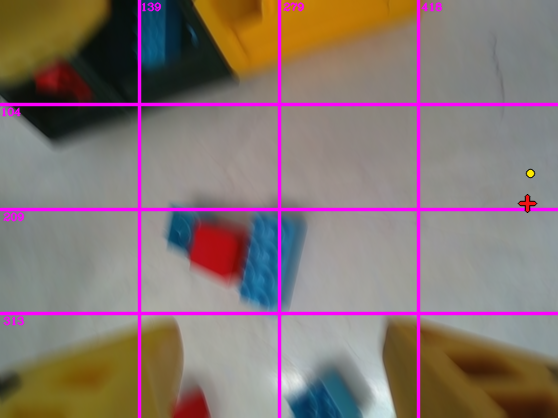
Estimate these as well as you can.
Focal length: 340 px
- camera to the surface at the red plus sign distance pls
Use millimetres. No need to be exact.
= 174
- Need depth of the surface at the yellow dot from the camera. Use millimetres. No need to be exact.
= 174
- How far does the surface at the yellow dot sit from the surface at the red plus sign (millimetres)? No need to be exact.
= 15
